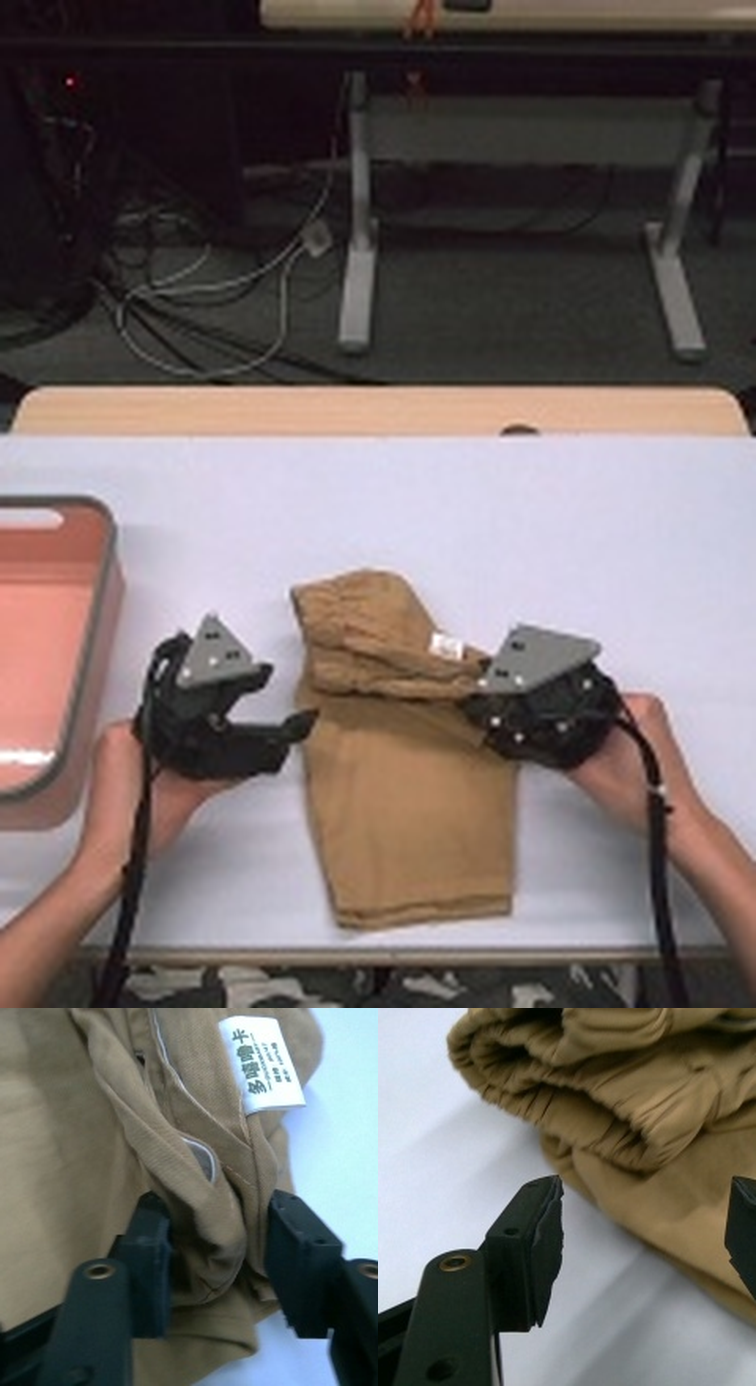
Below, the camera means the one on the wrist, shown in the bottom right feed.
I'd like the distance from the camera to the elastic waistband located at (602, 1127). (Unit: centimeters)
It's 13.9cm away.
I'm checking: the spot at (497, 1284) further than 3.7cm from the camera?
yes
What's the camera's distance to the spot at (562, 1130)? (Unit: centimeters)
Estimated at 14.6cm.
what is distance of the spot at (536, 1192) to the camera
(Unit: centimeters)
Roughly 9.2cm from the viewpoint.
